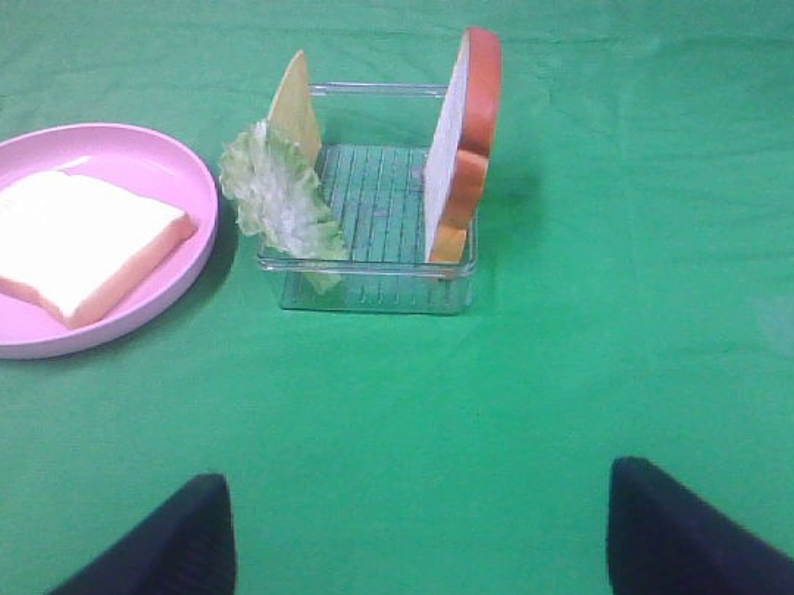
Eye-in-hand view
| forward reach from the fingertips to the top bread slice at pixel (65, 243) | 36.5 centimeters |
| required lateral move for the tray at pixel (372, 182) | left |
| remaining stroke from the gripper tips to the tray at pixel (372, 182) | 44.7 centimeters |
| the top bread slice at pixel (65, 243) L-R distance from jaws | left: 21.3 centimeters |
